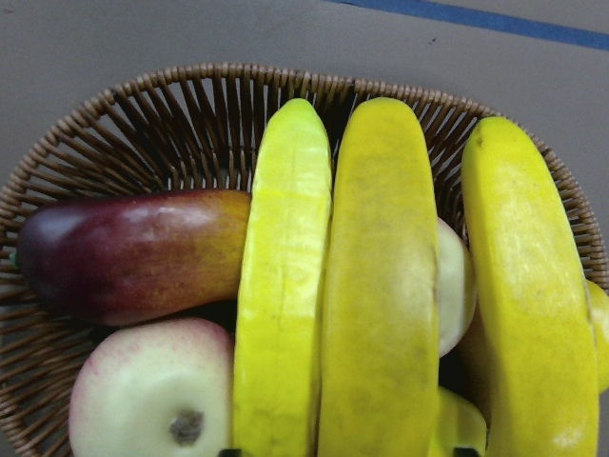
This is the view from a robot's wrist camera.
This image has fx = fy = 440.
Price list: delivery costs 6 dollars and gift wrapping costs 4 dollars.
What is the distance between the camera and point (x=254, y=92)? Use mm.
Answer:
209 millimeters.
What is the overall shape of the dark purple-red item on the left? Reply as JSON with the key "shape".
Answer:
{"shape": "elongated and rounded"}
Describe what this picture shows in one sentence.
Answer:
A brown woven basket seen from above holds several long yellow fruit-like items, a dark purple-red one and a pale, pinkish round one, on a gray surface with a strip of blue tape.
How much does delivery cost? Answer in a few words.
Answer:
6 dollars
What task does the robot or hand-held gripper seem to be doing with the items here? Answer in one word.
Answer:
Picking
